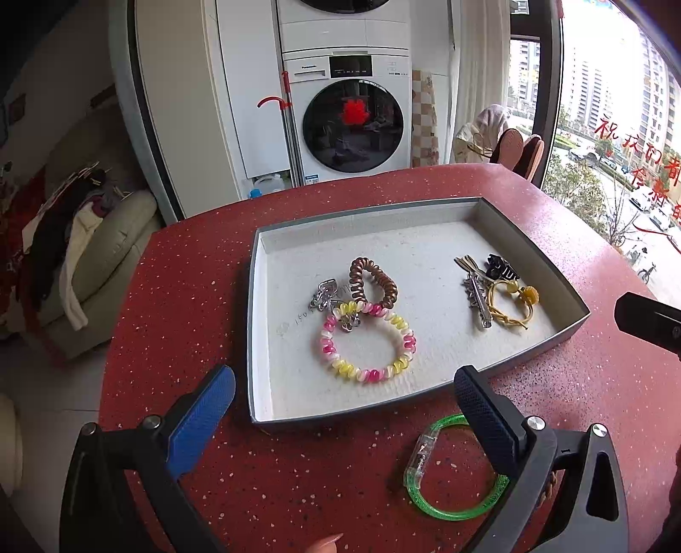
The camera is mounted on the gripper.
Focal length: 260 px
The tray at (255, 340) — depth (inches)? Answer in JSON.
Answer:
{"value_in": 7.2}
